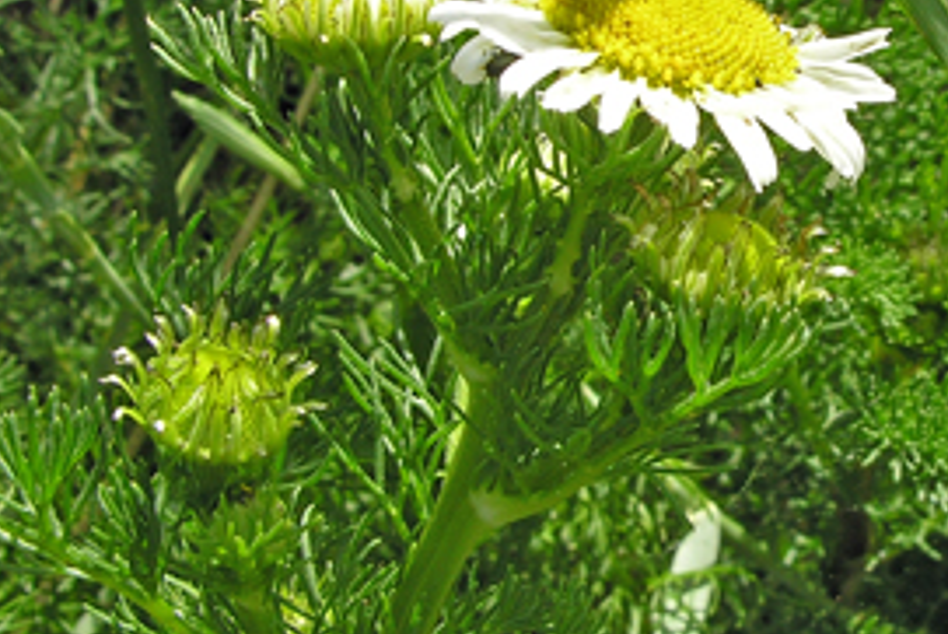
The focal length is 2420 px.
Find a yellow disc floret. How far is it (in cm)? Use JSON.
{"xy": [669, 26], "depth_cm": 16.7}
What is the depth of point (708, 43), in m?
0.167
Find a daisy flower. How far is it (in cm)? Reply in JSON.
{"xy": [655, 47], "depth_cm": 16.6}
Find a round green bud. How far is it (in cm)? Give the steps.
Position in the image: (215, 394)
Edge pixels: (117, 359), (299, 418)
Apparent span = sqrt((299 - 117)**2 + (418 - 359)**2) = 191 px
Physical span ~ 1.4 cm
Distance from the camera = focal length * physical span / apparent span = 2420 * 1.4 / 191 = 17.7 cm
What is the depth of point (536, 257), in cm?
17.6
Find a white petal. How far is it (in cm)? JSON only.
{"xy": [515, 29], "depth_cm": 16.7}
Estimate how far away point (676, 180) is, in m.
0.173
